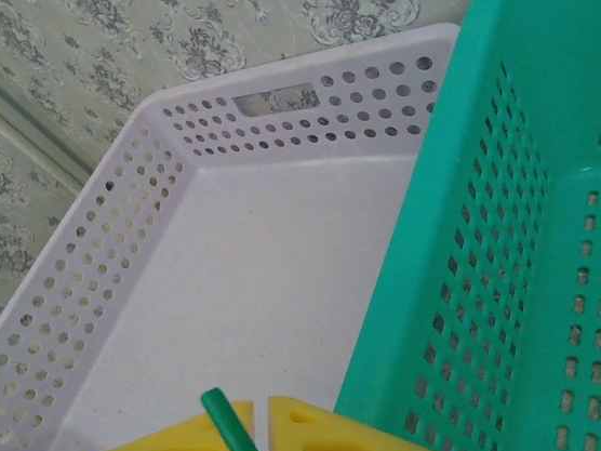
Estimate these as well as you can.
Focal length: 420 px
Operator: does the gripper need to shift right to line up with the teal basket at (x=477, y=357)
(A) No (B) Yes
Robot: (B)
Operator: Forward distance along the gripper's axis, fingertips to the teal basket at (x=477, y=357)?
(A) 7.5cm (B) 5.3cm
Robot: (B)
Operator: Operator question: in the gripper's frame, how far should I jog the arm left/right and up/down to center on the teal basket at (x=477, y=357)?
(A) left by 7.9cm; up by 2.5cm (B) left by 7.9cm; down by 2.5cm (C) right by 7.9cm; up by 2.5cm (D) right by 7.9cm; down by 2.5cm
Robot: (D)
